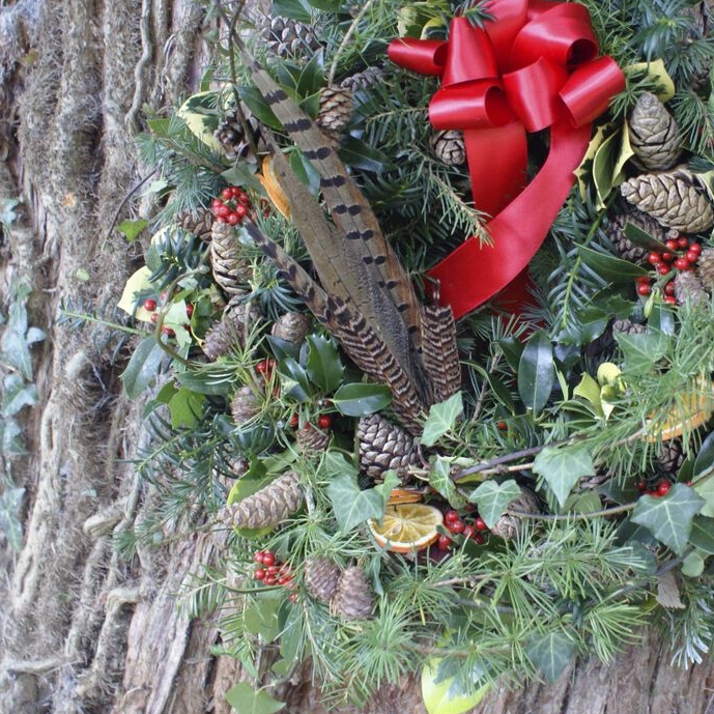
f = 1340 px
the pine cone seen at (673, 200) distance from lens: 33.6 in.
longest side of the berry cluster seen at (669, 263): 2.0 in.
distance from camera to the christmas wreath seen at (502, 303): 36.8 in.
